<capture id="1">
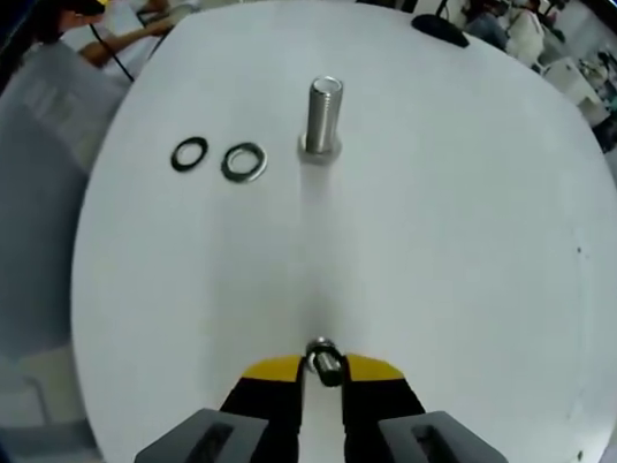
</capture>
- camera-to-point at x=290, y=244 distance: 6.2 inches.
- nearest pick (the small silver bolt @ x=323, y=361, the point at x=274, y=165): The small silver bolt @ x=323, y=361.
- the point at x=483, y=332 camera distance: 5.6 inches.
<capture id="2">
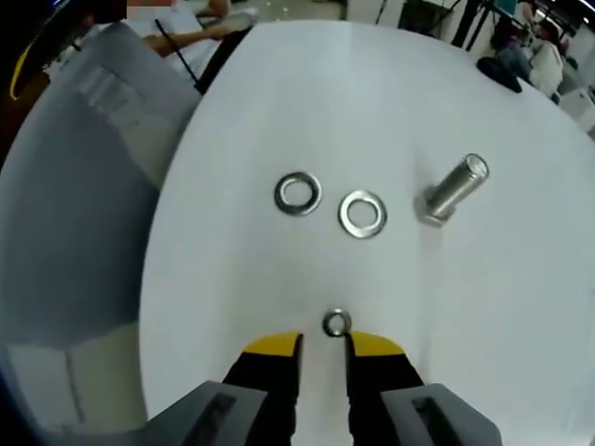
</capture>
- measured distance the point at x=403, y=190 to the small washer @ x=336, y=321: 4.3 inches.
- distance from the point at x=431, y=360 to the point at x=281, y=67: 12.9 inches.
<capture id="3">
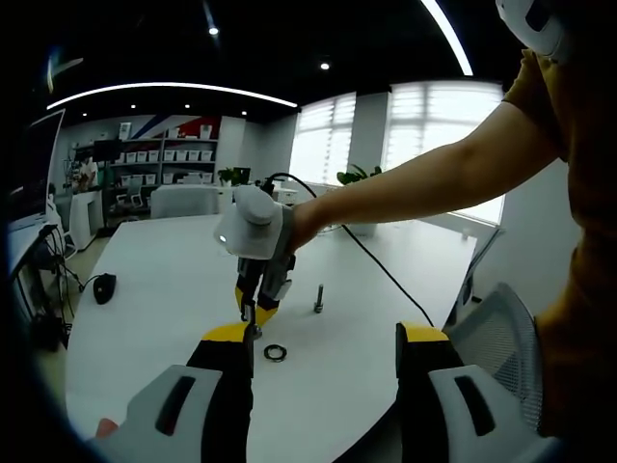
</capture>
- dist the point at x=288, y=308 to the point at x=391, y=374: 9.2 inches.
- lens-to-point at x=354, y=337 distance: 12.8 inches.
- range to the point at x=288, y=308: 15.3 inches.
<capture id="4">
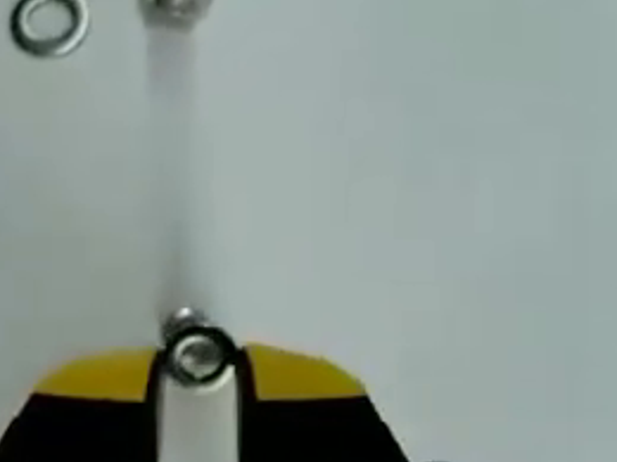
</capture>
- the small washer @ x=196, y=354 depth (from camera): 4.9 inches.
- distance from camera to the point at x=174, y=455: 7.3 inches.
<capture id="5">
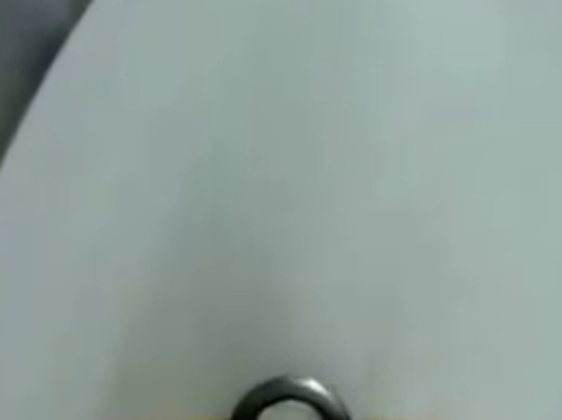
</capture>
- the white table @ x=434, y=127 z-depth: 6.1 inches.
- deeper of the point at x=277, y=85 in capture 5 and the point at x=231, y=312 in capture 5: The point at x=277, y=85 in capture 5.
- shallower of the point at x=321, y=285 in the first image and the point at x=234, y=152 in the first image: The point at x=321, y=285 in the first image.
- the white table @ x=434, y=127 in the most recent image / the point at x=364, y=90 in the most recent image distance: 1.1 inches.
